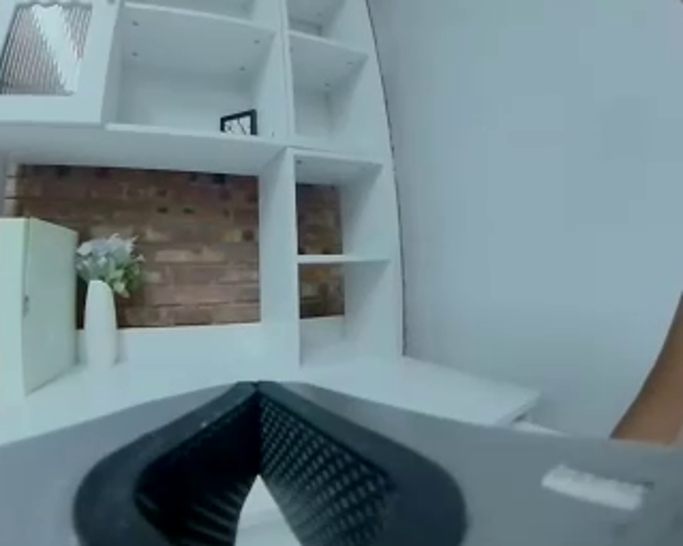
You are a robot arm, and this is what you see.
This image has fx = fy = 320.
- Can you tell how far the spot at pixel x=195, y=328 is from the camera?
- 75.0 cm
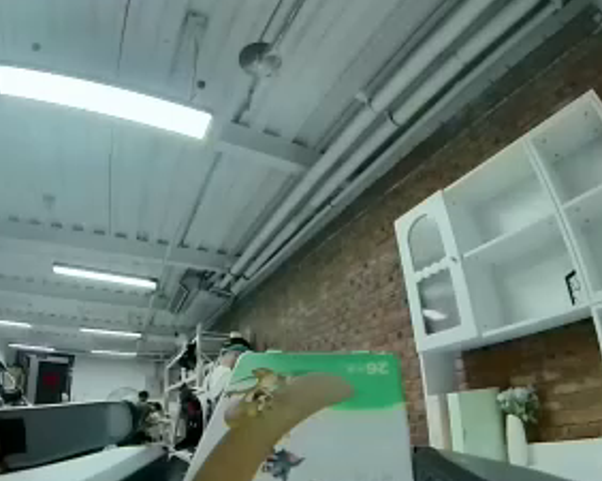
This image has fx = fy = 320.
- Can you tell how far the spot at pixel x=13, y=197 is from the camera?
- 264.3 cm
